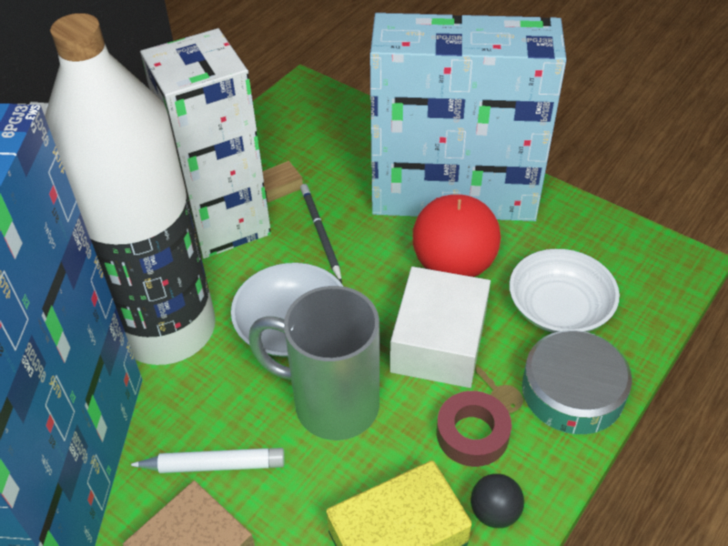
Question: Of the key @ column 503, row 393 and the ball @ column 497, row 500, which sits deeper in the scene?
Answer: The farther one is the key.

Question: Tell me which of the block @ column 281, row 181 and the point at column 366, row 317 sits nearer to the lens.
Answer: The point at column 366, row 317, I think.

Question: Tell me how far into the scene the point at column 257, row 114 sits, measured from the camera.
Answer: Close to 98.5 cm.

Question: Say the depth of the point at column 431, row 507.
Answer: It's 63.4 cm away.

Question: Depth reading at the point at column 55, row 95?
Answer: Close to 58.1 cm.

